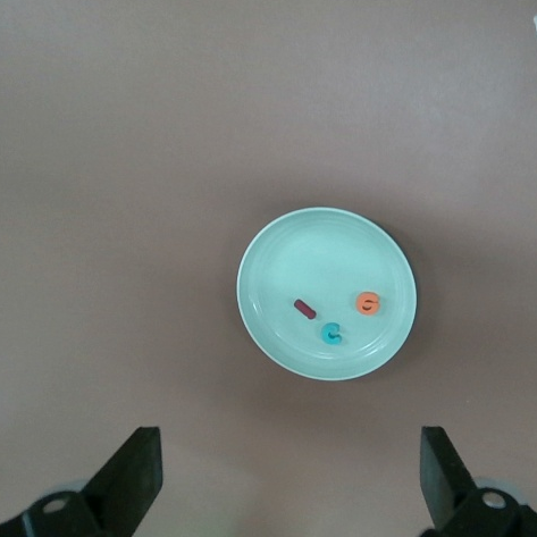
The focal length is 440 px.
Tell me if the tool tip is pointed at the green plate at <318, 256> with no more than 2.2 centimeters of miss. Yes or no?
no
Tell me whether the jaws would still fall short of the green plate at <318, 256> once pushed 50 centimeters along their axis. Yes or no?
no
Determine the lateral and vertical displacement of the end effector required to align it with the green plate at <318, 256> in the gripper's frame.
0.8 centimeters right / 4.8 centimeters up
